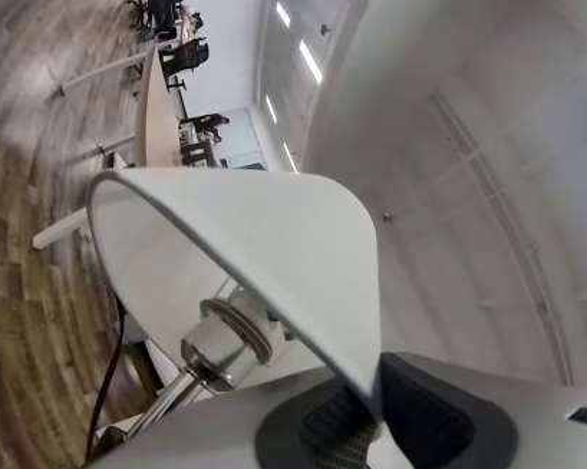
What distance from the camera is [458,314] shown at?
2.805 m

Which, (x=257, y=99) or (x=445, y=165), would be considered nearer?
(x=445, y=165)

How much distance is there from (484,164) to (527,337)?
7.976ft

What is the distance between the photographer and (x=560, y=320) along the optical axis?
39.92 inches

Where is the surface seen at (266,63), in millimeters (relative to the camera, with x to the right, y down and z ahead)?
(-1135, -5139, 5957)

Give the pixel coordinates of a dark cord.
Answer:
[109, 373]

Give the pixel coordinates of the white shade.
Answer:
[259, 244]

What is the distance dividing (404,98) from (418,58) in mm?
524

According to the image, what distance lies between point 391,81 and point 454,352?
15.318 ft

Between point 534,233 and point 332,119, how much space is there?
2444 millimetres

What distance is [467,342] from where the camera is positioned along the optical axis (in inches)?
106.37

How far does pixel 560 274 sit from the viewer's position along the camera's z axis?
1.025 metres

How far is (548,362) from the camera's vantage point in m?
1.204

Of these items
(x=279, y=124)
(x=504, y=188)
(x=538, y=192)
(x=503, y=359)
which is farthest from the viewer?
(x=279, y=124)

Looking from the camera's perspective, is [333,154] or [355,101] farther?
[333,154]

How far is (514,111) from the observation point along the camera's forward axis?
3.885 feet

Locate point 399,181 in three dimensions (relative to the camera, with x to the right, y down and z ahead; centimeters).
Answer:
(173.5, -93.6, 329.9)

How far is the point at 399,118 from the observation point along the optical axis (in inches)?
91.86

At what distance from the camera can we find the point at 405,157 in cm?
299.6
